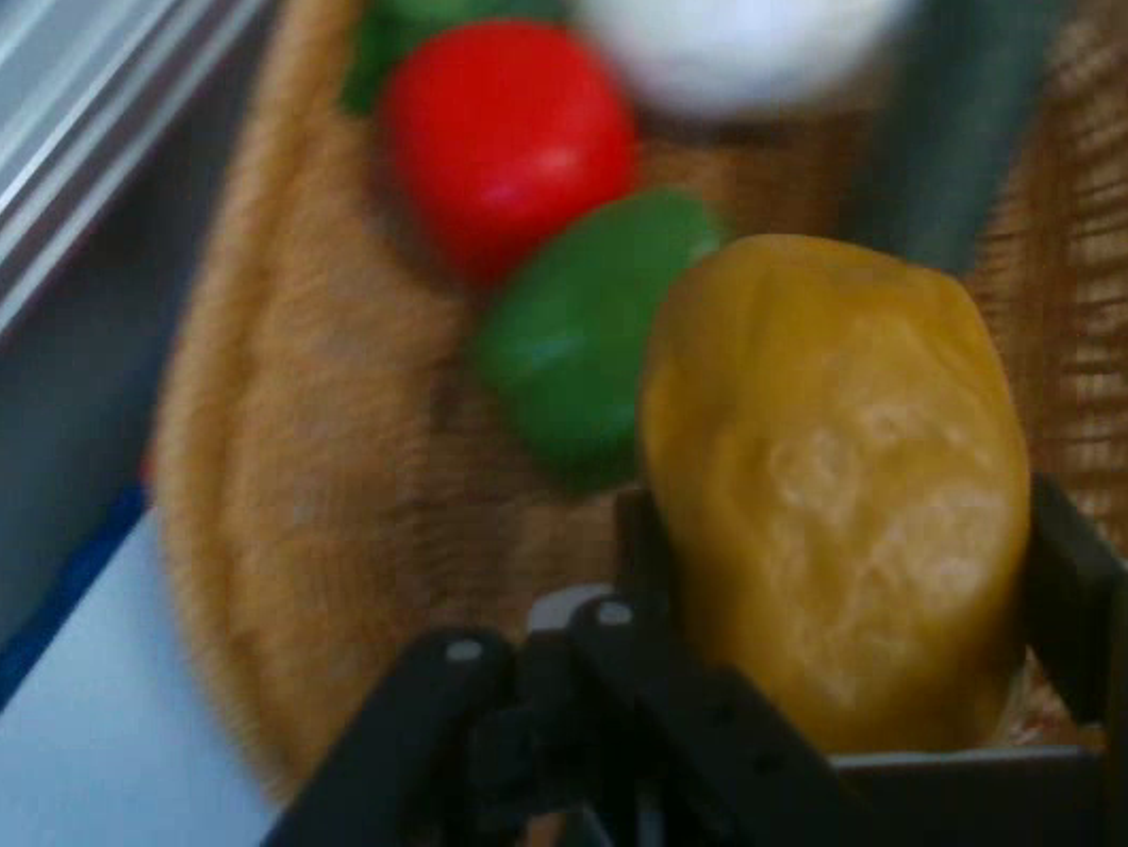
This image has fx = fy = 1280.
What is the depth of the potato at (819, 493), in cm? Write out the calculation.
Actual size ~ 4.7 cm
Opposite edges: (654, 493), (1029, 493)
Apparent size = 1029 - 654 = 375 px
Depth = focal length * actual size / apparent size = 1280 * 4.7 / 375 = 16.0 cm
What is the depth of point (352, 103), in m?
0.383
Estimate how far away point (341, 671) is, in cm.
32.5
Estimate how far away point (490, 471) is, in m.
0.372
